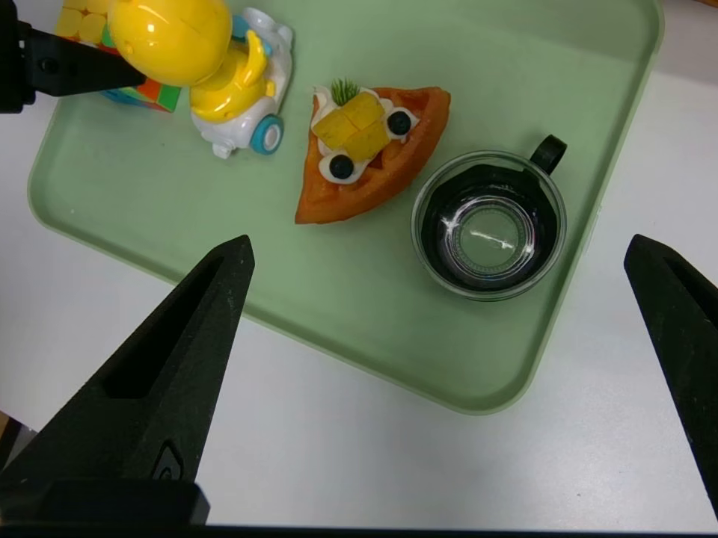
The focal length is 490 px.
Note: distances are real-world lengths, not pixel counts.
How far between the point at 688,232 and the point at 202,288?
10.55 inches

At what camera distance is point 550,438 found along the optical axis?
0.267 m

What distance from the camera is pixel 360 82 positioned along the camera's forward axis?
1.052ft

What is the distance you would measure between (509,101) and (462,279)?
115 millimetres

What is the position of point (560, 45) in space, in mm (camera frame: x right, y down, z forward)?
(122, -136, 286)

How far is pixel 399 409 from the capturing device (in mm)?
294

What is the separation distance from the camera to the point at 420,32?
31.2cm

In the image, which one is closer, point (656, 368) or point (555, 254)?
point (555, 254)

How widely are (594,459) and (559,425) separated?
25mm

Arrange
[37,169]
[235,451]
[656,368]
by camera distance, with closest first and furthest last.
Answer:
[656,368], [235,451], [37,169]

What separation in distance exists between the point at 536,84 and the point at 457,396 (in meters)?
0.195

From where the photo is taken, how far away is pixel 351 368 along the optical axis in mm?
305

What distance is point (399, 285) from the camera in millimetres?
300

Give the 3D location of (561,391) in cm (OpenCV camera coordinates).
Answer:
(11.6, 7.0, 26.8)

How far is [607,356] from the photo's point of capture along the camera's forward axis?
0.263 m

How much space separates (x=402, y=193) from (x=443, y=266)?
63 millimetres

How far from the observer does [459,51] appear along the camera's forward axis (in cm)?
30.3

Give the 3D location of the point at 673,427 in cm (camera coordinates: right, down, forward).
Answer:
(17.1, 8.6, 25.0)

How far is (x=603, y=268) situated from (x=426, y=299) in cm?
10.4

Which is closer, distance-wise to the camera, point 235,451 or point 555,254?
point 555,254

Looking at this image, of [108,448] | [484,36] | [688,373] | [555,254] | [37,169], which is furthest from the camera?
[37,169]

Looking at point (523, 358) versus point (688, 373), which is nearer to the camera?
point (688, 373)

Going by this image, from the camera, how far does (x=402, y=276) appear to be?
30.0 cm
